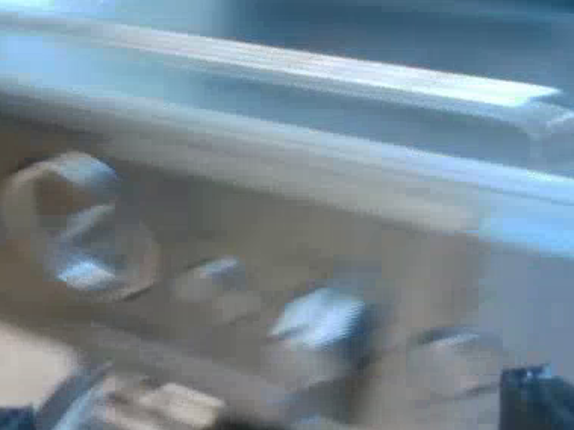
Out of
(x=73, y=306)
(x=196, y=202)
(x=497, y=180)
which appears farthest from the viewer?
(x=73, y=306)

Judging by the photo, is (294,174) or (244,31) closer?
(294,174)

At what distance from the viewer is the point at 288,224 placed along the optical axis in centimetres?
20.1

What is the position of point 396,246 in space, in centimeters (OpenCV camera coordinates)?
(2.2, 0.6, 18.9)

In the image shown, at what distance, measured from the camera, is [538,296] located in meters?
0.18

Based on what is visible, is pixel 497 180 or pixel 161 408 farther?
pixel 161 408

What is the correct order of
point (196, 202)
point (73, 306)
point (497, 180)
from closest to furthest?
point (497, 180) → point (196, 202) → point (73, 306)

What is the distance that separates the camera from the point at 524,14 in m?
0.21

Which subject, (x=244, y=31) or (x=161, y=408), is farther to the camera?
(x=161, y=408)

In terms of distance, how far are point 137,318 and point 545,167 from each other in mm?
132

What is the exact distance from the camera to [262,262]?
0.21 metres

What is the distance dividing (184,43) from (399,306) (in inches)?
3.02

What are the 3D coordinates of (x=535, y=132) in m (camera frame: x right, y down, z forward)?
(0.044, -0.015, 0.169)

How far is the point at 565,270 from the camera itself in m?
0.17

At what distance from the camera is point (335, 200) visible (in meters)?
0.19

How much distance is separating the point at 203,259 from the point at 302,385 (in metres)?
0.04

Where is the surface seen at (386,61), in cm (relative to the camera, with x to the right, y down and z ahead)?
(2.2, -3.4, 20.5)

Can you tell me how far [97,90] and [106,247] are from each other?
5.1cm

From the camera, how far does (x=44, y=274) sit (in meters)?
0.27

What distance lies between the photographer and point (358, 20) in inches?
8.70

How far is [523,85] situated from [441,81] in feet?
0.05

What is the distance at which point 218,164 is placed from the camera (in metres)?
0.20
